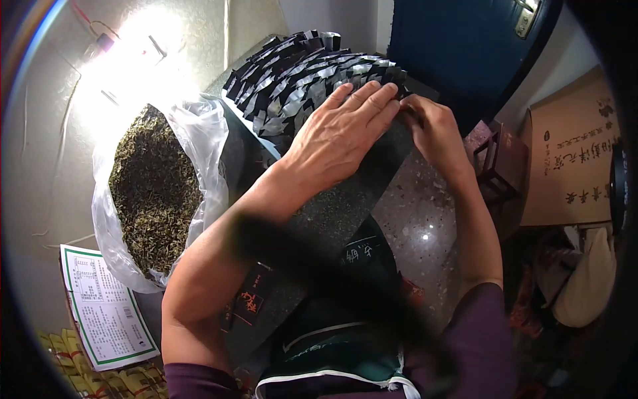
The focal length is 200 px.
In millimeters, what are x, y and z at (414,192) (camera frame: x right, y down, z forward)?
(554, 6, 1052)

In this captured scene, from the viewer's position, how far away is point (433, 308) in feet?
2.79

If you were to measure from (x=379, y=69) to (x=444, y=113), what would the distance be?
4.87 inches

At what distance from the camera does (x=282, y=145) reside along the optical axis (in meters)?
0.26

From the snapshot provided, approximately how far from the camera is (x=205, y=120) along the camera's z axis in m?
0.24

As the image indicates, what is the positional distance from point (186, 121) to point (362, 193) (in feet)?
1.02

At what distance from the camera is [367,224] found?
18.87 inches

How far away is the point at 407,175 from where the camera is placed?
1060mm

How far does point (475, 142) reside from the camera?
107.7cm

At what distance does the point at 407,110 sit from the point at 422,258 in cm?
95.9

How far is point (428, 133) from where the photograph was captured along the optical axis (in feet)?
0.74

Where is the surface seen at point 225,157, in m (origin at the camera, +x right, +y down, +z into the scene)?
(-0.148, -0.056, 0.310)

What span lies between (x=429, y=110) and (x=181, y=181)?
423mm

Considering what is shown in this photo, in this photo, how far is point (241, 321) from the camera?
317 mm

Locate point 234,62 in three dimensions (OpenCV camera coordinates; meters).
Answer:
(-0.271, -0.427, 0.542)

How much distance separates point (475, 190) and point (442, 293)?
3.233 feet

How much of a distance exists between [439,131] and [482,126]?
4.657 ft

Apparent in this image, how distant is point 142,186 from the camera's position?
1.027 feet
